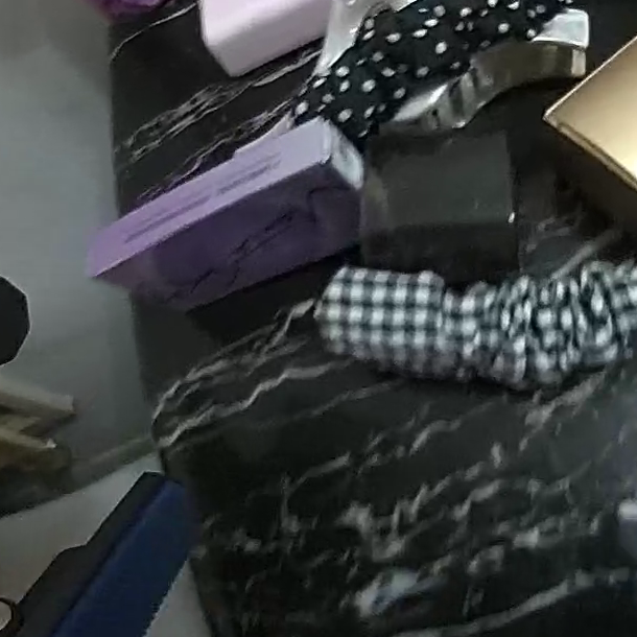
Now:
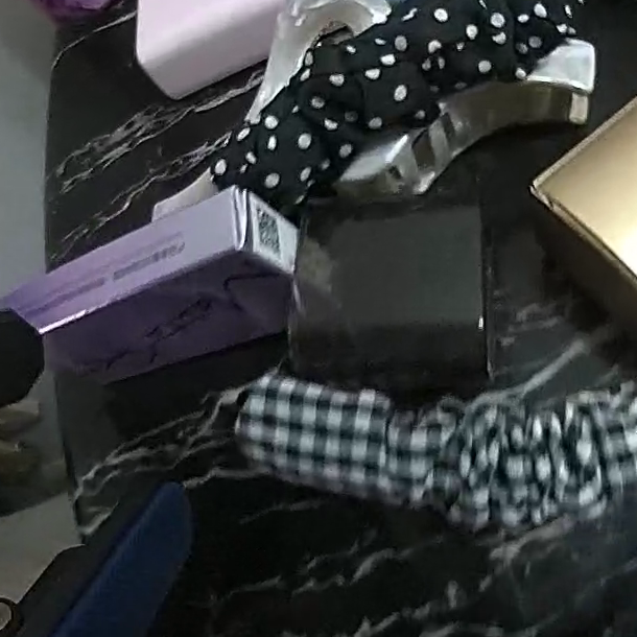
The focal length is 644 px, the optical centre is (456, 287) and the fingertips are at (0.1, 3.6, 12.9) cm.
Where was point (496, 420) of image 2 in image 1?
[528, 286]
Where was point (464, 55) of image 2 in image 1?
[487, 20]
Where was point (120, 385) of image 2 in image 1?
[199, 311]
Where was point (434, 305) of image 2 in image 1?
[474, 206]
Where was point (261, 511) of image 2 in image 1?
[329, 403]
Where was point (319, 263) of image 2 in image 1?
[377, 186]
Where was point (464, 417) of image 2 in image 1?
[502, 286]
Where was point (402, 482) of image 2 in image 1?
[455, 341]
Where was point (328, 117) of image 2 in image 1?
[386, 67]
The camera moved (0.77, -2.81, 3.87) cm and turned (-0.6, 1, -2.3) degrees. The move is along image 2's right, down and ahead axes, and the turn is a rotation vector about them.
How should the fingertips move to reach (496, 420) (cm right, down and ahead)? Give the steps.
In image 1: (528, 286)
Lens distortion: small
Without the rotation = (528, 286) rotated by (0.6, -1, 2.3) degrees = (517, 282)
Parallax in y = 282 - 420 = -138 px
Pixels from centre = 282 - 287 = -5 px
Depth = (focal length * move down - pixels from centre * move ahead) / parallax = (644 * (-2.81) - (-5) * 3.87) / (-138) = (-1809.64 - (-19.35)) / (-138) = -1790.29 / (-138) = 13.0 cm
Right of the camera = (x - centre x) * depth / focal length = (496 - 456) * 13.0 / 644 = 0.8 cm
Down from the camera = (y - centre y) * depth / focal length = (420 - 287) * 13.0 / 644 = 2.7 cm
From the fingertips = (right, down, depth) - fingertips = (0.8, 2.7, 13.0) - (0.1, 3.6, 12.9) = (0.7, -0.9, 0.1) cm
Between the fingers? yes
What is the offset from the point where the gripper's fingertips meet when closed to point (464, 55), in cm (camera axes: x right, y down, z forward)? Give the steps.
In image 1: (487, 20)
Lens distortion: too large to triangulate
Estimated depth ~ 13.8 cm
Right of the camera ~ 0.2 cm
Down from the camera ~ -5.2 cm
From the fingertips = (right, down, depth) - fingertips = (0.2, -5.2, 13.8) - (0.1, 3.6, 12.9) = (0.1, -8.8, 0.9) cm
Between the fingers? no
